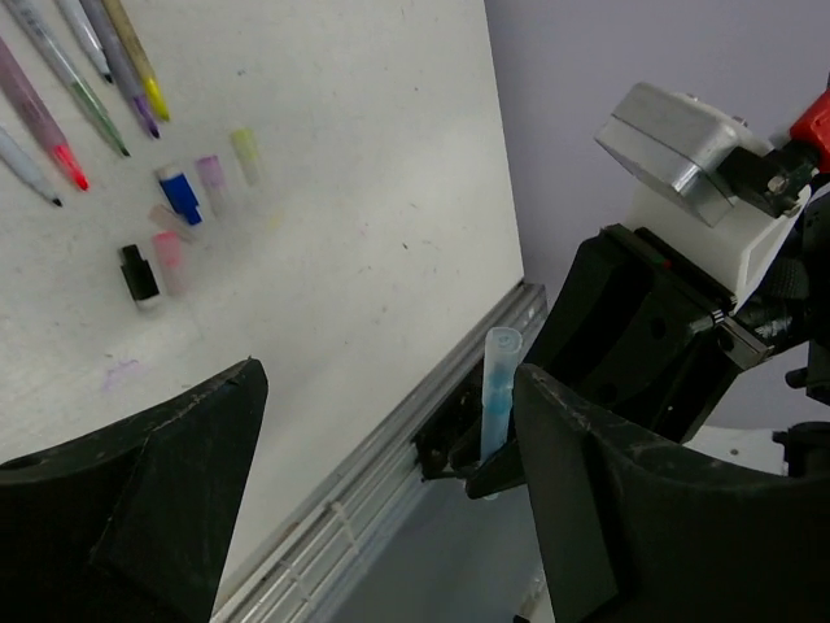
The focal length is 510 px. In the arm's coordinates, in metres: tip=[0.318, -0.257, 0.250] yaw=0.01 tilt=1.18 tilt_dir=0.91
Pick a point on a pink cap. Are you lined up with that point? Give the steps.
Pink cap: pixel (165, 243)
Going straight down, the gripper lands at: (46, 329)
Offset right in the picture: about 0.067 m
Offset up in the picture: about 0.050 m
Picture right, in the arm's axes = (cos(yaw), sin(yaw)) = (cos(0.01), sin(0.01)) = (1.000, 0.010)
Picture up, in the arm's axes = (-sin(yaw), cos(yaw)) = (-0.010, 1.000)
Move = offset right * picture right + offset up * picture up = 0.067 * (1.000, 0.010) + 0.050 * (-0.010, 1.000) = (0.067, 0.051) m
Goal = tip + move = (0.318, -0.257) + (0.067, 0.051) = (0.385, -0.206) m
Length of the move = sqrt(0.067^2 + 0.051^2) = 0.084 m
Lined up (within 0.02 m)? 0.084 >= 0.02, so no
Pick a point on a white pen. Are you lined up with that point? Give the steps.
White pen: pixel (87, 42)
Going straight down, the gripper lands at: (46, 329)
Offset right in the picture: about 0.023 m
Offset up in the picture: about 0.159 m
Picture right, in the arm's axes = (cos(yaw), sin(yaw)) = (cos(0.01), sin(0.01)) = (1.000, 0.010)
Picture up, in the arm's axes = (-sin(yaw), cos(yaw)) = (-0.010, 1.000)
Move = offset right * picture right + offset up * picture up = 0.023 * (1.000, 0.010) + 0.159 * (-0.010, 1.000) = (0.021, 0.159) m
Goal = tip + move = (0.318, -0.257) + (0.021, 0.159) = (0.339, -0.098) m
Length of the move = sqrt(0.021^2 + 0.159^2) = 0.160 m
Lined up (within 0.02 m)? 0.160 >= 0.02, so no
